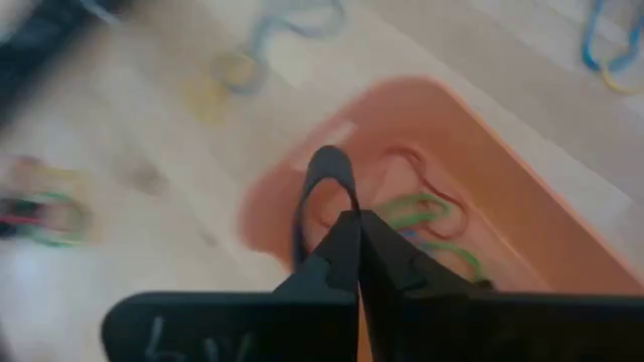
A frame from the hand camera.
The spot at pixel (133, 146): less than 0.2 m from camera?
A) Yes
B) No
B
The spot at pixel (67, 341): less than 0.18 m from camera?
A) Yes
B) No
B
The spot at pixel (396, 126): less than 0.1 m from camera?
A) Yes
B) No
B
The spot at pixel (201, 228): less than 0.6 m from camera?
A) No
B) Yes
B
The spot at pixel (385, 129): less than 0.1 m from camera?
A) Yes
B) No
B
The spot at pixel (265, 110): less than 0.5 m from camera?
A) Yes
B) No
A
